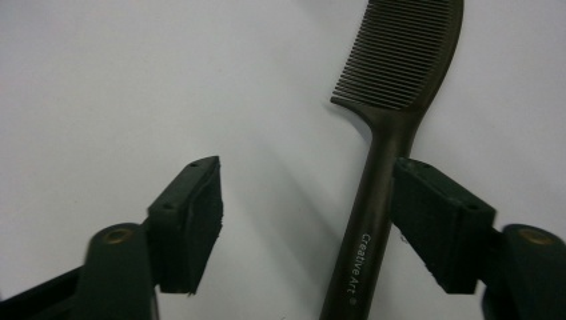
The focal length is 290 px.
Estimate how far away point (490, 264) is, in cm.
6.6
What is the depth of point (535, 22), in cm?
15.7
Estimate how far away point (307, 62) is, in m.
0.162
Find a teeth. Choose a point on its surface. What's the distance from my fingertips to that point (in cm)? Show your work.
Where the fingertips would meet: at (305, 176), depth ~ 11.2 cm
Teeth: at (399, 44), depth ~ 15.6 cm
Forward = object depth - fingertip depth = 15.6 - 11.2 = 4.4 cm
Right of the fingertips ~ 5.4 cm
Down from the fingertips ~ -6.9 cm
Total distance = sqrt(forward**2 + right**2 + down**2) = sqrt(4.4**2 + 5.4**2 + (-6.9)**2) = 9.8 cm
